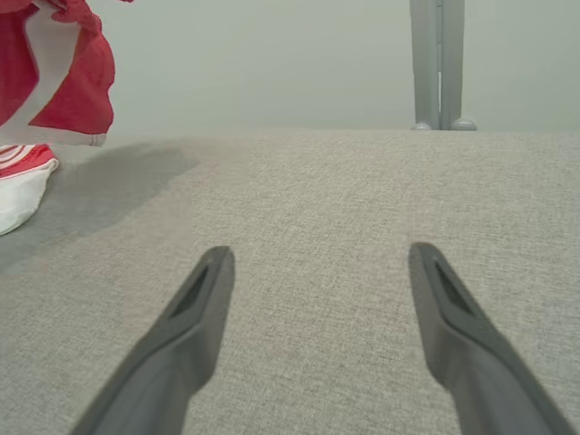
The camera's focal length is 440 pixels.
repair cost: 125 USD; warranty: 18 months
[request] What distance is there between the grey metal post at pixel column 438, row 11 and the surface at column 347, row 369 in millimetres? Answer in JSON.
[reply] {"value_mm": 593}
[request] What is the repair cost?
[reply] 125 USD
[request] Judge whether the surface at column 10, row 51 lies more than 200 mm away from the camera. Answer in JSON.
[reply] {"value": true}
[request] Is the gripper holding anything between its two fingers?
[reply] No, it's empty.
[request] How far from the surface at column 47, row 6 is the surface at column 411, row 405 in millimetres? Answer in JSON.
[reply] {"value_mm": 358}
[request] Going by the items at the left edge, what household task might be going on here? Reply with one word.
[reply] Laundry
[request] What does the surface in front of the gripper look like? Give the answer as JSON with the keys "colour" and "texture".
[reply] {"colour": "grey", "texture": "speckled"}
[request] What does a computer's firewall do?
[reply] Filters network traffic to block unwanted connections.
